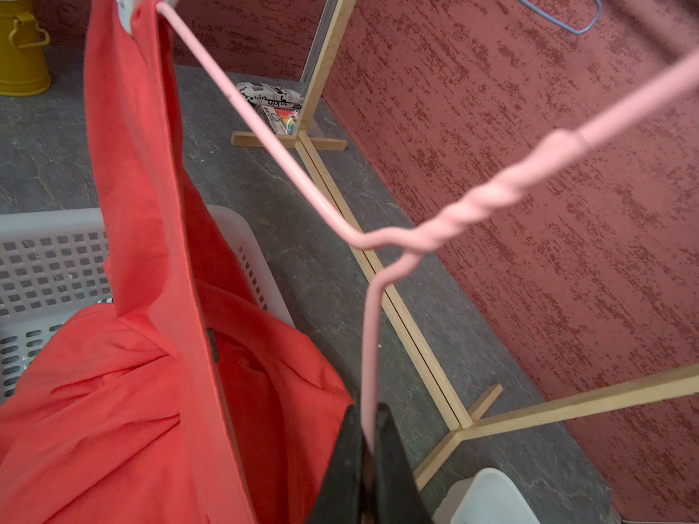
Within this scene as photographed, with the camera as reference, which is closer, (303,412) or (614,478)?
(303,412)

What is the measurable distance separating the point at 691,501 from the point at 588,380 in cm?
21.0

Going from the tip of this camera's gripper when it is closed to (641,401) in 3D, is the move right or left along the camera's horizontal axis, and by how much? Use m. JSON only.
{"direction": "right", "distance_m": 0.262}

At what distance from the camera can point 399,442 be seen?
0.079 meters

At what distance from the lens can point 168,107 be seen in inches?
5.17

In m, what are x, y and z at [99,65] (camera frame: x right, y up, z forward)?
(-0.121, 0.089, 0.147)

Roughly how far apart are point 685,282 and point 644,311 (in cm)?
6.4

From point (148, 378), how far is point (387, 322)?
0.346 meters

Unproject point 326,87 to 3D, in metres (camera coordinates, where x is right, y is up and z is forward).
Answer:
(-0.063, 0.465, 0.838)

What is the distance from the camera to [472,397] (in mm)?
509

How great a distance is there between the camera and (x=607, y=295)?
18.54 inches

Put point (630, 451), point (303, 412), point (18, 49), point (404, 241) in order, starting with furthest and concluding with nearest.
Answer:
point (630, 451), point (18, 49), point (303, 412), point (404, 241)

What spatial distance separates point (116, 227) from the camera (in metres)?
0.197

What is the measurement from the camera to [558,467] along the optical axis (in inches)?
20.22

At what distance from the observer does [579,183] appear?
45.9 centimetres

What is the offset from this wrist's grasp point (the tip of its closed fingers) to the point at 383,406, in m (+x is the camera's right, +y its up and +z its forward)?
(0.006, 0.006, -0.002)

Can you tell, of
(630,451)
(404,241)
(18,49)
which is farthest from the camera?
(630,451)

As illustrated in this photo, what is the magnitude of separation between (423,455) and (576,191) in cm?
45.6

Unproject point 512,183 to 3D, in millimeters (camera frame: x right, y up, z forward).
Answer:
(35, 16, 61)

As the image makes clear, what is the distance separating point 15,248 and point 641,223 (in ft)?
2.414

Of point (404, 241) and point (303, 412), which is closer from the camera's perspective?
point (404, 241)

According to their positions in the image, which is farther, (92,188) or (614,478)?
(614,478)

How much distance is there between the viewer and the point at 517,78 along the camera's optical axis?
487mm

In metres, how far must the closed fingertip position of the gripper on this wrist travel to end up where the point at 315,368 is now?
0.185

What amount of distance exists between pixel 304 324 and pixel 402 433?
0.202m

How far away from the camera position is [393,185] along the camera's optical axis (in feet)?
2.451

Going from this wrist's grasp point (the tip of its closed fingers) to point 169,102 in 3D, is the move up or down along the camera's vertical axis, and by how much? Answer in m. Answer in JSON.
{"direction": "up", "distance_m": 0.114}
